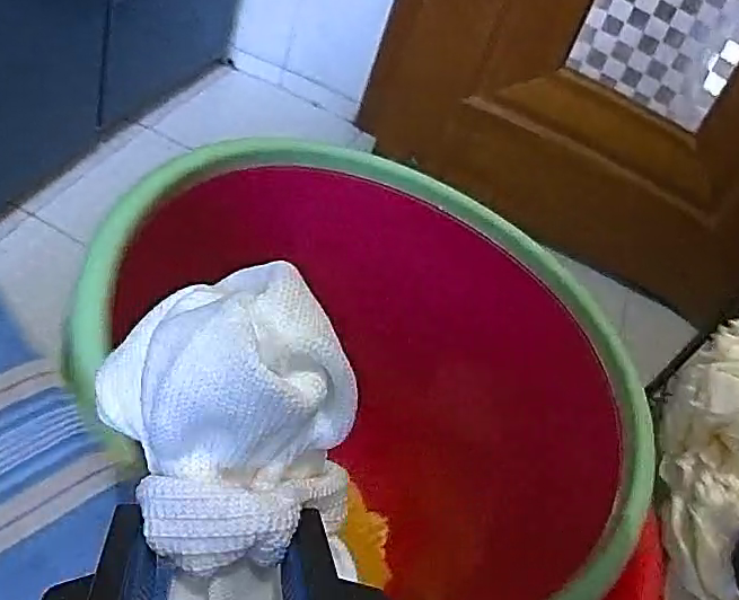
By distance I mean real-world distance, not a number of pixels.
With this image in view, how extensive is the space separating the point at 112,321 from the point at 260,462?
5.55 inches

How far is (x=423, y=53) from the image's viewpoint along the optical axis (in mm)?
1062

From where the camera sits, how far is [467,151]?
3.808 feet

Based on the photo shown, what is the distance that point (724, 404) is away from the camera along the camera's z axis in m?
0.13

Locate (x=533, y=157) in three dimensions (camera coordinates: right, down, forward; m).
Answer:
(0.278, -0.236, 1.129)

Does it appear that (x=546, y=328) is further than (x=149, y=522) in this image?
Yes

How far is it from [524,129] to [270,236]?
84.4 centimetres

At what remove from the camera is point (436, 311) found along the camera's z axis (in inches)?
15.52

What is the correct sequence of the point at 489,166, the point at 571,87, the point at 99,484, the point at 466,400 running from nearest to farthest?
the point at 99,484, the point at 466,400, the point at 571,87, the point at 489,166

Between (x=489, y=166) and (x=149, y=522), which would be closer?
(x=149, y=522)

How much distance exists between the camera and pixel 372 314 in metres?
0.41

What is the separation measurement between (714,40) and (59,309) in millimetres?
1033

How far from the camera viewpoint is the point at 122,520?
0.10 m

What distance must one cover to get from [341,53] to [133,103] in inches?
15.95

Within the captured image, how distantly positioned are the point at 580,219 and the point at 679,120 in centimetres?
25.2

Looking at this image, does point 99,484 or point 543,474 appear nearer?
point 99,484

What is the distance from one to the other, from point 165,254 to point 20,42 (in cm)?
64.0

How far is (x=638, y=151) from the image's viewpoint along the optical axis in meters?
1.07

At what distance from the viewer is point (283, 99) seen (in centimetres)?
131.5

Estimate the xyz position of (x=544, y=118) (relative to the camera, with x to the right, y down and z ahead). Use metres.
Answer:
(0.290, -0.290, 1.081)

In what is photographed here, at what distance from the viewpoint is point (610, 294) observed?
121.9 cm

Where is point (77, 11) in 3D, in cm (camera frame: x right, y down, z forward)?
(-37.0, -39.4, 81.4)

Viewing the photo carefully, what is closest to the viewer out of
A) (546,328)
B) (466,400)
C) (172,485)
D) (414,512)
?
(172,485)
